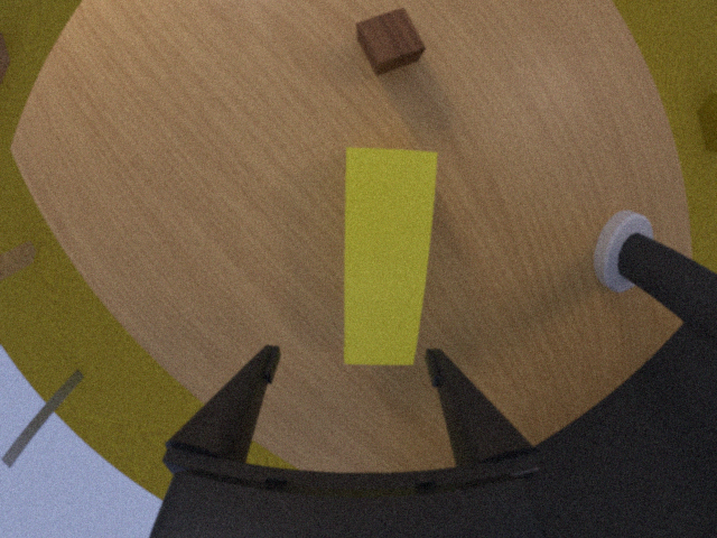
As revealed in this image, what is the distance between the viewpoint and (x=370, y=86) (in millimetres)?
198

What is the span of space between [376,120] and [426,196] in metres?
0.089

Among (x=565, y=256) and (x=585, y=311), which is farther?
(x=585, y=311)

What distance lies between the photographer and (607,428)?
0.966ft

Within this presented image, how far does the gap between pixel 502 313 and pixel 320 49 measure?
286 millimetres

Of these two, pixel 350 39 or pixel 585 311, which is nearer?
pixel 350 39

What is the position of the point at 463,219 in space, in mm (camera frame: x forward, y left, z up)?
(237, -87, 42)

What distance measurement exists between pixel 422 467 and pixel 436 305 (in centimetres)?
29.1

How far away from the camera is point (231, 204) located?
0.768 feet

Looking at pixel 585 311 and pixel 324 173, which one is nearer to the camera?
pixel 324 173

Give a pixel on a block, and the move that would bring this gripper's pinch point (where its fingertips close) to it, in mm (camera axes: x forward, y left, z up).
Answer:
(385, 252), offset (59, -19, 44)

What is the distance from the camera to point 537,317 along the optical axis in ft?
0.899

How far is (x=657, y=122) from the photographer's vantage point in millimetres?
184

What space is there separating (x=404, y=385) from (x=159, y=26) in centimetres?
44.3

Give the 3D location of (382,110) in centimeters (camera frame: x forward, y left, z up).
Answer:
(20.5, -1.8, 12.1)

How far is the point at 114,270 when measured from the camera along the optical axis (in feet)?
0.851

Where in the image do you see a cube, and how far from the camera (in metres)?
(390, 40), 0.156 metres

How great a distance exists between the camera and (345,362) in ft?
0.683

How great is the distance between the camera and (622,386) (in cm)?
32.3
